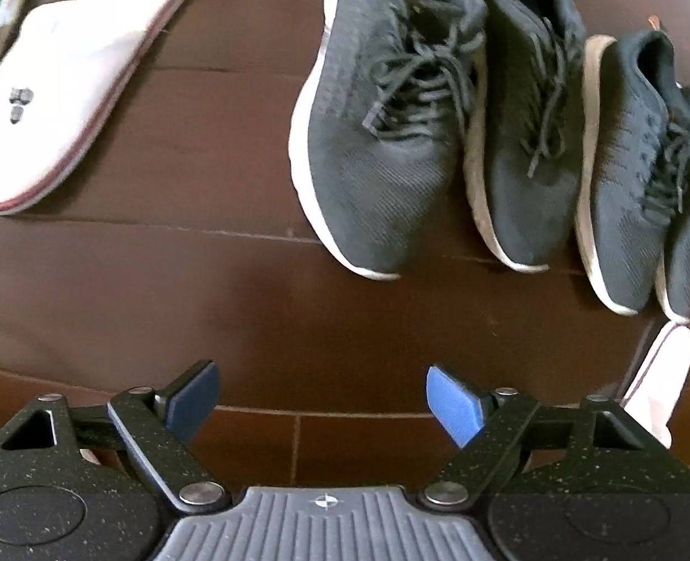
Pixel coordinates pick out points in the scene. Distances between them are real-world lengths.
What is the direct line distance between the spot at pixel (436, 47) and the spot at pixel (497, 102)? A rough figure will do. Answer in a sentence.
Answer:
The spot at pixel (497, 102) lies at a distance from the spot at pixel (436, 47) of about 0.07 m.
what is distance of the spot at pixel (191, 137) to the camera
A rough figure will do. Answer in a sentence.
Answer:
Judging by eye, the spot at pixel (191, 137) is 0.28 m from the camera.
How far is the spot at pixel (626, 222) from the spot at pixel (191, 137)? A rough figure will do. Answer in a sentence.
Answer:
The straight-line distance between the spot at pixel (626, 222) and the spot at pixel (191, 137) is 0.35 m.
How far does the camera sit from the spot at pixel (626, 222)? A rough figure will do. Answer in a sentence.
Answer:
The distance from the camera to the spot at pixel (626, 222) is 0.28 m.
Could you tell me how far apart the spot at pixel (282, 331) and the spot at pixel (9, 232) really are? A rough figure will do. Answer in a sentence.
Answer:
A string stretched from the spot at pixel (282, 331) to the spot at pixel (9, 232) would measure 0.23 m.
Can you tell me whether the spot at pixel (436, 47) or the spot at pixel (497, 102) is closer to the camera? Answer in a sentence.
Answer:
Comparing how far the spot at pixel (436, 47) and the spot at pixel (497, 102) are from the camera, the nearer is the spot at pixel (436, 47).
